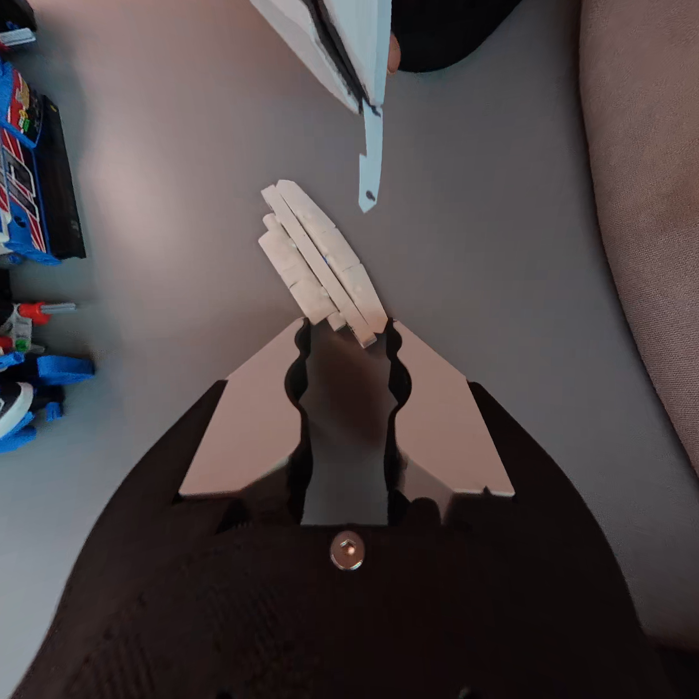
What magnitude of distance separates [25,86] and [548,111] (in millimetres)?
292

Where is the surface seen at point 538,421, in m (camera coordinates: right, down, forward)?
(0.097, 0.037, 0.150)

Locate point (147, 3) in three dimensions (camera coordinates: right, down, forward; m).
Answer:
(-0.126, -0.216, 0.183)

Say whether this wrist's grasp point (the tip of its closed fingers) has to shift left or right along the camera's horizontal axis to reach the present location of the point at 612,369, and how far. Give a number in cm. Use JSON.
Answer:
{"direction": "right", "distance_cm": 13.9}

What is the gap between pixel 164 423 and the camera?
0.479 feet

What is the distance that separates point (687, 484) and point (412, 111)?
0.819 ft

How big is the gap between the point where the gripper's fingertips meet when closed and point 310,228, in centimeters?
5.5

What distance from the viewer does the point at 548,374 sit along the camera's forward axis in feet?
0.51

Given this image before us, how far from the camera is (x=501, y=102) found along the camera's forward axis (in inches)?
7.02

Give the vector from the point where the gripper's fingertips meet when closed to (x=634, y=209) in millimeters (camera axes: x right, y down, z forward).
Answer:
(149, -59, 1)

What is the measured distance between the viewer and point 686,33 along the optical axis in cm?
13.2

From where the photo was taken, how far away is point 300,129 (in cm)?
17.3

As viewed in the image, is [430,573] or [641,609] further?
[641,609]

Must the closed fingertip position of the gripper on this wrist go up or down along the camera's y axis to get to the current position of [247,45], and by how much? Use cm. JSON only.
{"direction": "up", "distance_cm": 17.3}

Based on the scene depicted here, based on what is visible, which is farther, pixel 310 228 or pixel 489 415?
pixel 310 228

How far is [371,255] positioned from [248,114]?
0.374 ft

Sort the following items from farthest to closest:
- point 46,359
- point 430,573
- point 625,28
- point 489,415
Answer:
point 625,28
point 46,359
point 489,415
point 430,573

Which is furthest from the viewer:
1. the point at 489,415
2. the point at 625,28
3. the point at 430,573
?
the point at 625,28

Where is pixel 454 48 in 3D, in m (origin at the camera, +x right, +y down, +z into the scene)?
(0.062, -0.177, 0.173)

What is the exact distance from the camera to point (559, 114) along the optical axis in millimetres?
178

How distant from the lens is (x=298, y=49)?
95mm

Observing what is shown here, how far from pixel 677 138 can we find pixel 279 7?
0.593ft

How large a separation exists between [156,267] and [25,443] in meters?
0.10

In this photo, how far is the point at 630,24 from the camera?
0.494 ft

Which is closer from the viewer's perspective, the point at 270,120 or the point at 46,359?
the point at 46,359

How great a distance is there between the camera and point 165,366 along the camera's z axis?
150mm

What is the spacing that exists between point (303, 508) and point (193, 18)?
0.970ft
